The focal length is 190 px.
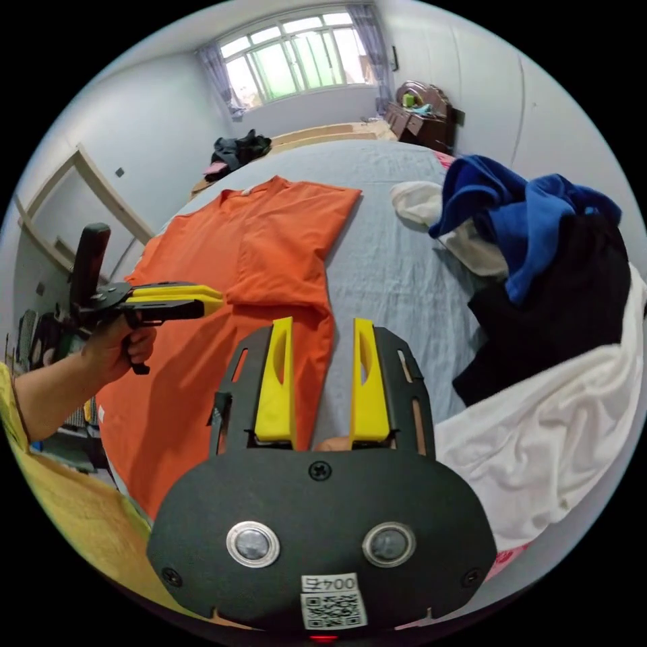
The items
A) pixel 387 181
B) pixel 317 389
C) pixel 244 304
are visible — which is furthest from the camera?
pixel 387 181

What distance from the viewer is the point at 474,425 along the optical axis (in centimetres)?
14.0

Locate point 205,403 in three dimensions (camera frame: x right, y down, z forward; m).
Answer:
(-0.184, 0.112, 0.241)

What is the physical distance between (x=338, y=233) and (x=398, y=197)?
0.135 m

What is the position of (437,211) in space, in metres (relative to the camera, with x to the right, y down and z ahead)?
(0.195, -0.206, 0.258)

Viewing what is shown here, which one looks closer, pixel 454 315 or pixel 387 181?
pixel 454 315

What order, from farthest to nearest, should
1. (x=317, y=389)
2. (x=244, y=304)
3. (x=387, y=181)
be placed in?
1. (x=387, y=181)
2. (x=244, y=304)
3. (x=317, y=389)

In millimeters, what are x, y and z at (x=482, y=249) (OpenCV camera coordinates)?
(239, -123, 212)

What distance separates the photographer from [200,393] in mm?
248

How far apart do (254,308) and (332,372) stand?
0.159 metres

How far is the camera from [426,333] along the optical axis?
22.2 centimetres

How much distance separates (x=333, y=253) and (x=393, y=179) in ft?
1.018

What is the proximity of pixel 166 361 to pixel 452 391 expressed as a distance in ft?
1.537

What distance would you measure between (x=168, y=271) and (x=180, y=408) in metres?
0.386

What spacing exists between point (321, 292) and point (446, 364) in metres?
0.187

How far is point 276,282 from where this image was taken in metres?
0.263

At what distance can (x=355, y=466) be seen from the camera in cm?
4.6

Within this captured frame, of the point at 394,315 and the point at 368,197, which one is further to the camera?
the point at 368,197

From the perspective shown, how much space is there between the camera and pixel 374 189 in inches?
14.42

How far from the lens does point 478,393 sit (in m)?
0.172

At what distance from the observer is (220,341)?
277mm

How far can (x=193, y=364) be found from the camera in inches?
10.61

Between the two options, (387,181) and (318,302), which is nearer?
(318,302)
